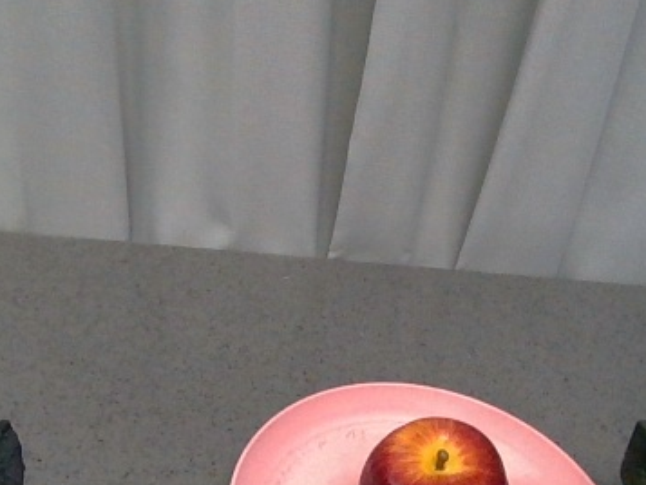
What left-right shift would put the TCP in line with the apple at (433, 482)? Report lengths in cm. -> right 8.6 cm
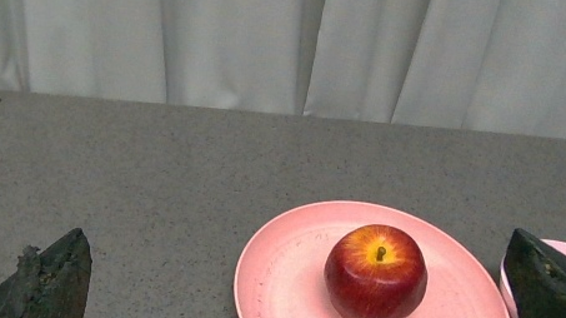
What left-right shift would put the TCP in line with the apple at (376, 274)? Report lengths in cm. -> right 8.9 cm
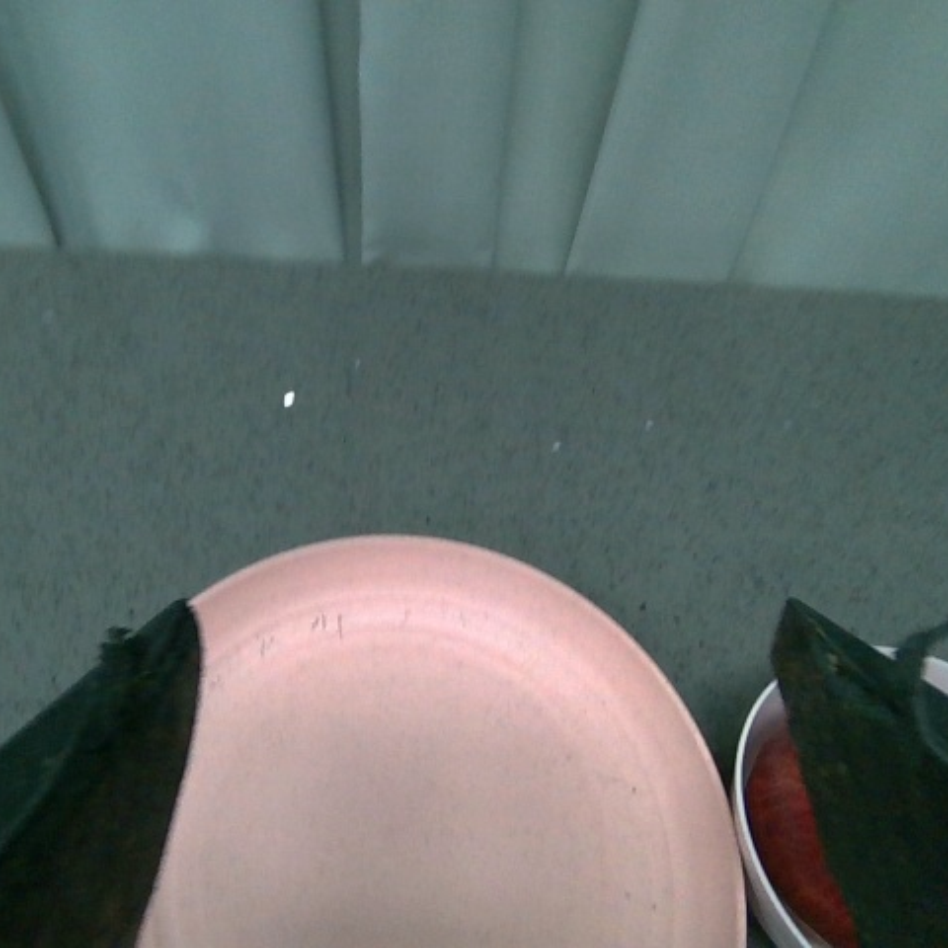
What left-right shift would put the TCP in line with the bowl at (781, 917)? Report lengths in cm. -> right 10.2 cm
